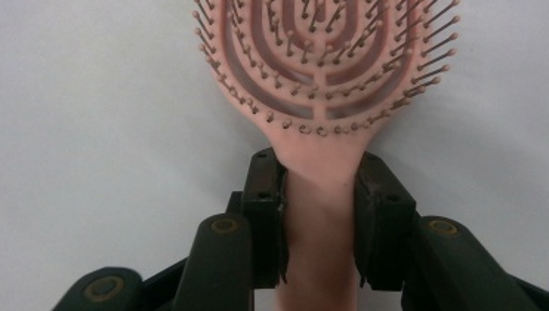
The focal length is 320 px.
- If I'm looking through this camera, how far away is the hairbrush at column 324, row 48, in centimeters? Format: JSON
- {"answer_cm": 8.2}
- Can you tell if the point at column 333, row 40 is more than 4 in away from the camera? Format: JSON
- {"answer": false}
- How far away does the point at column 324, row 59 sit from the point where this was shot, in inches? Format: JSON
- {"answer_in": 3.2}
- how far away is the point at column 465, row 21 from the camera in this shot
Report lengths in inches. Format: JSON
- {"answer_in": 4.2}
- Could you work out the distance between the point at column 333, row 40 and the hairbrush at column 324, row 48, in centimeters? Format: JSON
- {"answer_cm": 0.3}
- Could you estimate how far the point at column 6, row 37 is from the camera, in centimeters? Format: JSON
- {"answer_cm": 11.1}
